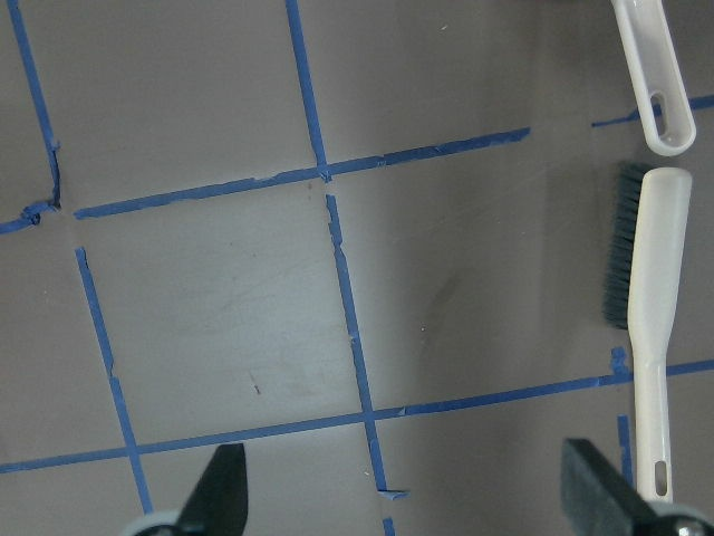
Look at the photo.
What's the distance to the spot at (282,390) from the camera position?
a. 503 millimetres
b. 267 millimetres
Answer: a
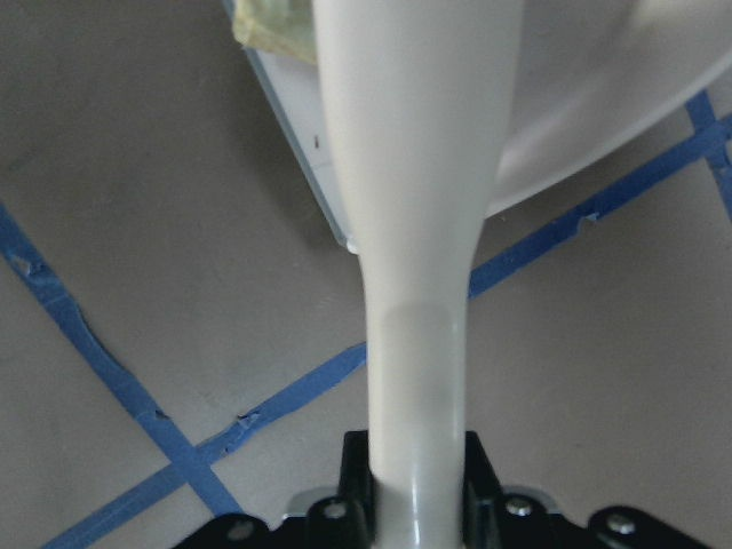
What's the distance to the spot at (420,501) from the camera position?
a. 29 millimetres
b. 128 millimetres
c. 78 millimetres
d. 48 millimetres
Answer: b
